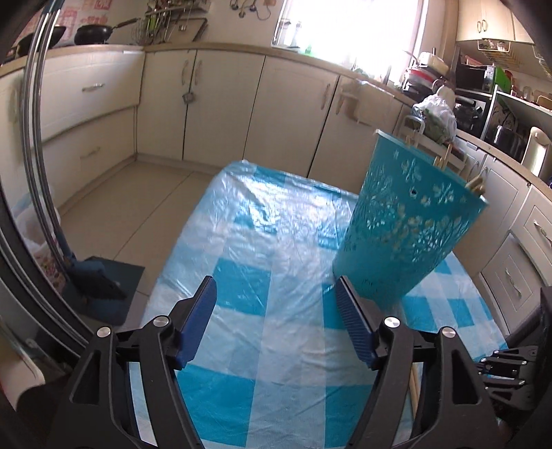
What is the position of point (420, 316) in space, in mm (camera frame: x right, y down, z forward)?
(182, 115, 201)

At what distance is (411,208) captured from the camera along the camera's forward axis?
135 mm

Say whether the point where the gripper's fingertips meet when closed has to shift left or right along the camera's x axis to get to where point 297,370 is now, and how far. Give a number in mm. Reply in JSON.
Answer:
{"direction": "right", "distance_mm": 18}

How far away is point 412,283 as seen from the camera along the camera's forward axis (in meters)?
0.17

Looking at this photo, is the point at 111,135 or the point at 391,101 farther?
the point at 111,135

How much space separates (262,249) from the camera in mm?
236

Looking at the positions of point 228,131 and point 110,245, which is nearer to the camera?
point 110,245

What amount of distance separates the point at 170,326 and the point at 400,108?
1220mm

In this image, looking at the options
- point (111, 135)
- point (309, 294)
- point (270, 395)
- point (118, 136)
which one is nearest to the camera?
point (270, 395)

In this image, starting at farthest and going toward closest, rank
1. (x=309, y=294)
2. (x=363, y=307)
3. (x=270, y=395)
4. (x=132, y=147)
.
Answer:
(x=132, y=147)
(x=309, y=294)
(x=270, y=395)
(x=363, y=307)

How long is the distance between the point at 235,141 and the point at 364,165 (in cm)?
71.0

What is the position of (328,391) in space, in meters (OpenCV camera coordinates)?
(0.042, 0.130, 0.125)

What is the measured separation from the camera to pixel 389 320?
2.79 inches

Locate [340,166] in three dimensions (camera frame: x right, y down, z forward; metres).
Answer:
(0.360, -0.312, 1.086)

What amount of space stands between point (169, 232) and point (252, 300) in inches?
29.02

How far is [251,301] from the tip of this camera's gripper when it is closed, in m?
0.06

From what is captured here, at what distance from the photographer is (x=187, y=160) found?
45.49 inches

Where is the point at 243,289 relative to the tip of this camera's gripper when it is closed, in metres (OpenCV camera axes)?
(-0.028, 0.025, 0.058)

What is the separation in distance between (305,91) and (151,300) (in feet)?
3.43

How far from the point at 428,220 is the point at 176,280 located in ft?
0.71

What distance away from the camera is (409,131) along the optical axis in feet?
2.56

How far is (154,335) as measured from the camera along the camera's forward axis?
0.06 m

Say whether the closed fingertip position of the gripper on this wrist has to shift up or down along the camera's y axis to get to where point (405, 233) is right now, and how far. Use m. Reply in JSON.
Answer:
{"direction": "up", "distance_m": 0.028}

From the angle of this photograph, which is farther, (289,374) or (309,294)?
(309,294)

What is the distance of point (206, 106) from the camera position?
0.96m

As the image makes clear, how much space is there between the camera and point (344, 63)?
116.9cm

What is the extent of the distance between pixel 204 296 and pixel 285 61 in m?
1.08
